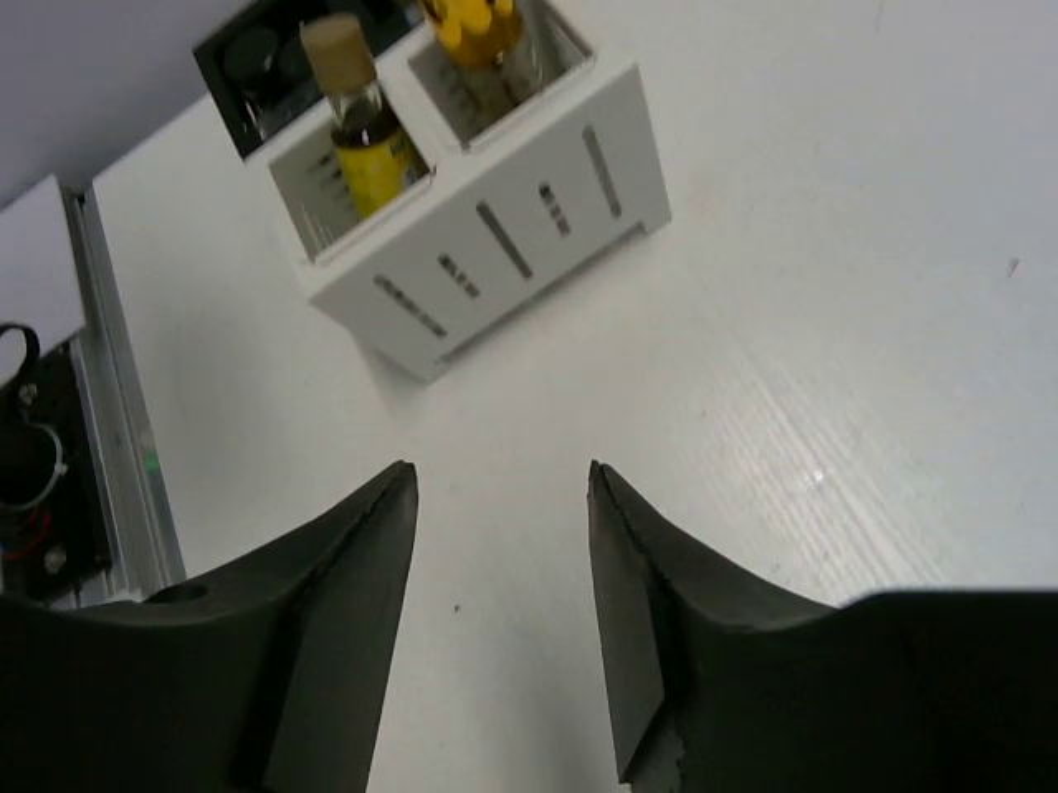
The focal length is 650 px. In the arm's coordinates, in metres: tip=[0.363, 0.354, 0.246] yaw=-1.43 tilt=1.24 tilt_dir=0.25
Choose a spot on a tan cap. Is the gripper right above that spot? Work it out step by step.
Tan cap: at (333, 40)
Where the gripper would land: (640, 569)
Error right in the image ≈ -0.101 m
Error up in the image ≈ 0.213 m
Image right, in the arm's axes = (cos(yaw), sin(yaw)) = (cos(-1.43), sin(-1.43)) = (0.140, -0.990)
Image up, in the arm's axes = (-sin(yaw), cos(yaw)) = (0.990, 0.140)
Move = error right · image right + error up · image up = -0.101 · (0.140, -0.990) + 0.213 · (0.990, 0.140) = (0.197, 0.130) m
Target = tip + move = (0.363, 0.354) + (0.197, 0.130) = (0.560, 0.484) m
Distance to move = √(0.197² + 0.130²) = 0.236 m
Lined up (within 0.02 m)? 0.236 ≥ 0.02, so no
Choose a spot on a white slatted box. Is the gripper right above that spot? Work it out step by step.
White slatted box: at (526, 197)
Where the gripper would land: (640, 569)
Error right in the image ≈ -0.034 m
Error up in the image ≈ 0.172 m
Image right, in the arm's axes = (cos(yaw), sin(yaw)) = (cos(-1.43), sin(-1.43)) = (0.140, -0.990)
Image up, in the arm's axes = (-sin(yaw), cos(yaw)) = (0.990, 0.140)
Move = error right · image right + error up · image up = -0.034 · (0.140, -0.990) + 0.172 · (0.990, 0.140) = (0.166, 0.058) m
Target = tip + move = (0.363, 0.354) + (0.166, 0.058) = (0.529, 0.412) m
Distance to move = √(0.166² + 0.058²) = 0.176 m
Lined up (within 0.02 m)? 0.176 ≥ 0.02, so no
